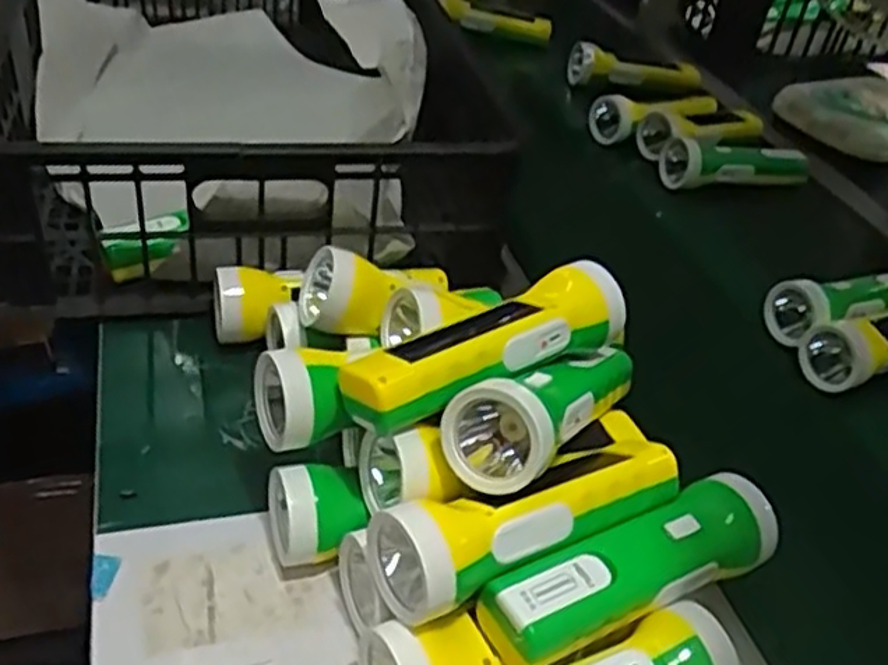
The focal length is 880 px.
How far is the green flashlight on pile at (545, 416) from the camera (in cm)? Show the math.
Endpoints: (466, 486), (614, 348)
True span ≈ 10.8 cm
Apparent span = √((614 − 466)² + (486 − 348)²) = 202 px
Distance from the camera = focal length × true span / apparent span = 880 × 10.8 / 202 = 47.0 cm
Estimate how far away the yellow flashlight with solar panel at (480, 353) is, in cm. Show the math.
Endpoints: (342, 399), (622, 290)
True span ≈ 16.2 cm
Apparent span = √((622 − 342)² + (399 − 290)²) = 300 px
Distance from the camera = focal length × true span / apparent span = 880 × 16.2 / 300 = 47.5 cm
